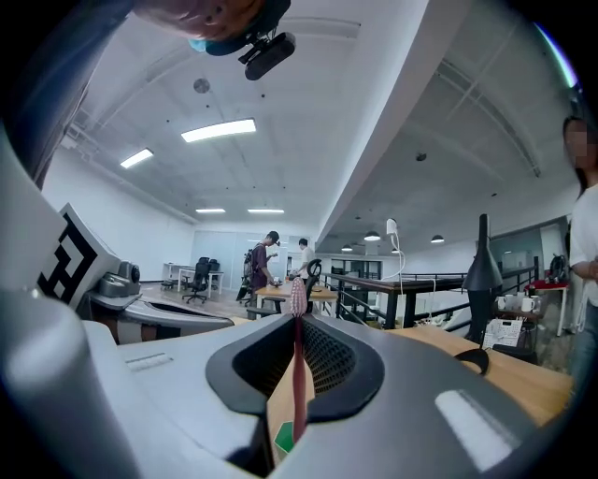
| depth at the surface at (x=370, y=202) (feet) | 12.7 |
| the surface at (x=315, y=191) depth (feet) | 13.2 |
| spatial distance the surface at (x=300, y=370) to the surface at (x=216, y=197) (feet) | 19.0 |
| the surface at (x=200, y=261) or the surface at (x=216, y=197) farther away | surface at (x=216, y=197) |
| camera range to the surface at (x=290, y=122) (feet) | 6.6 |
